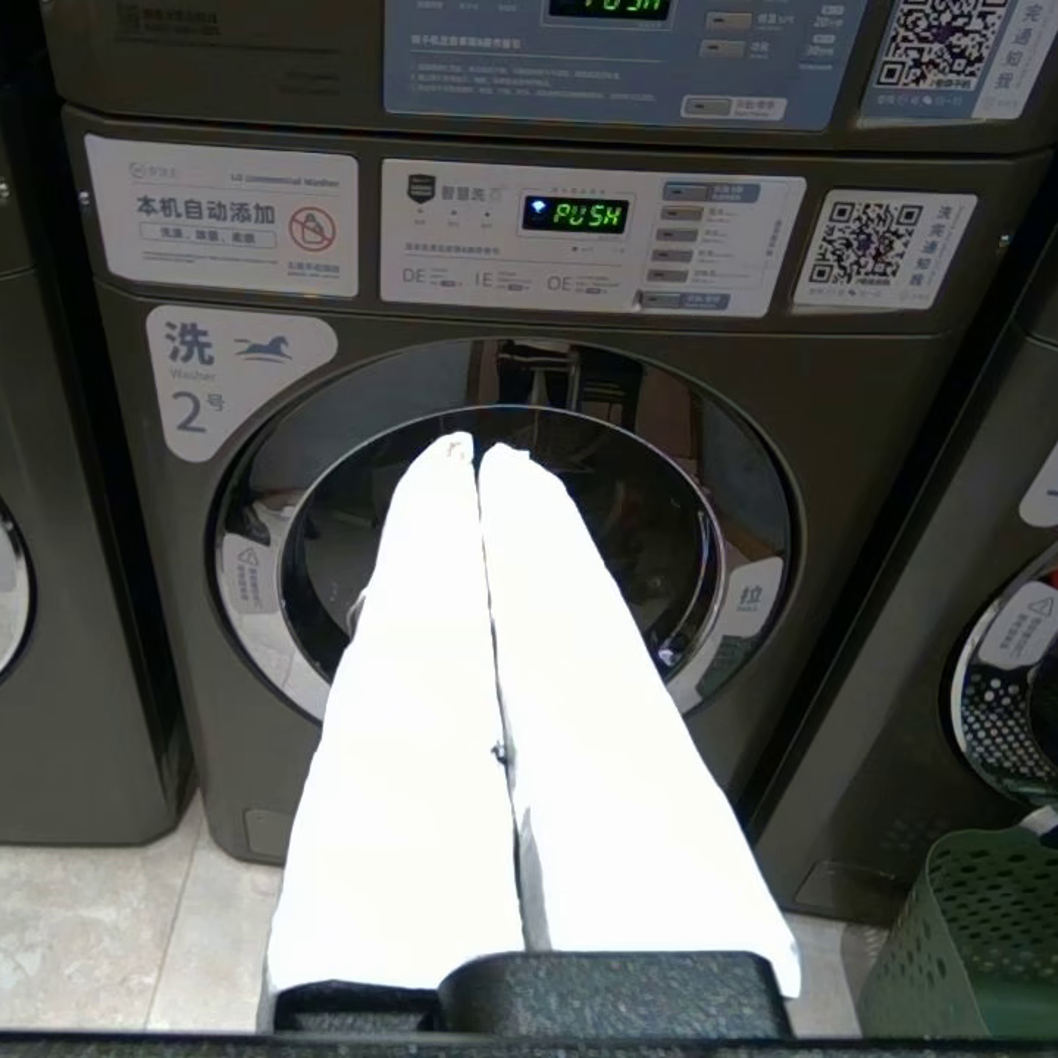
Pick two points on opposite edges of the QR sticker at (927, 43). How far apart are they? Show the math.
Real span: about 6.6 cm
Endpoints: (884, 42), (993, 45)
Span in pixels = sqrt((993 - 884)^2 + (45 - 42)^2) = 109 px
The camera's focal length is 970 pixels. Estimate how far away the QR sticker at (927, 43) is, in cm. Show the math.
Distance = focal length * real span / span in pixels = 970 * 6.6 / 109 = 58.7 cm
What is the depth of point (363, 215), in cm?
66.5
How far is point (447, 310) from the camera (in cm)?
70.8
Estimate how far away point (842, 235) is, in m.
0.659
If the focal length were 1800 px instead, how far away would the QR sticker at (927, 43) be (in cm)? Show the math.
Distance = focal length * real span / span in pixels = 1800 * 6.6 / 109 = 109.0 cm
